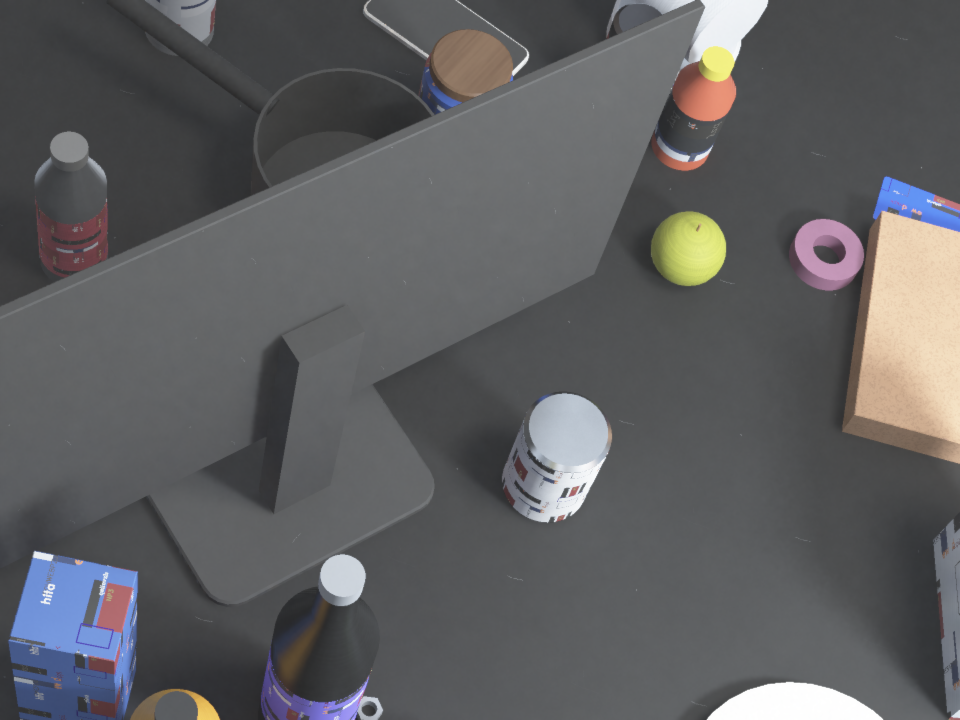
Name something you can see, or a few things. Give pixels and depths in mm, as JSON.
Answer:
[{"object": "card", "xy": [917, 205], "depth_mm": 1883}, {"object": "can", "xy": [556, 456], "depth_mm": 1567}]

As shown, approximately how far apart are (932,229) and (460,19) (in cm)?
49.7

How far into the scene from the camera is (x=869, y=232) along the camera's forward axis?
6.094 ft

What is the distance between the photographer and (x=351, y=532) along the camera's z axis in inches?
63.61

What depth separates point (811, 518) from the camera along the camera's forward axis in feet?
5.59

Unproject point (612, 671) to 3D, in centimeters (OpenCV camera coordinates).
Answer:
(11.0, 25.8, 160.5)

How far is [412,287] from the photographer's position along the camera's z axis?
1453 millimetres

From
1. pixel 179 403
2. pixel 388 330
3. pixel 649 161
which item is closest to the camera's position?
pixel 179 403

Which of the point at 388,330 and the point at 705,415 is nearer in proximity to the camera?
the point at 388,330

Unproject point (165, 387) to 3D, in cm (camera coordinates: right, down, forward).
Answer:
(-21.9, 1.9, 134.9)

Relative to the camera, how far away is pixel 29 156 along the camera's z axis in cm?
174.9

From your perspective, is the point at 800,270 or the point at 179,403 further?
the point at 800,270

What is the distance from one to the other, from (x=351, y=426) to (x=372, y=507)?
0.253 feet

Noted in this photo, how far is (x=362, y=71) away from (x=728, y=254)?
1.261 feet

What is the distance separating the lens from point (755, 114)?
74.99 inches

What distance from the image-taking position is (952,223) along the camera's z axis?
1.88 meters

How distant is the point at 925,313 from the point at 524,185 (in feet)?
1.75

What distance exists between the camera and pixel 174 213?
5.725ft
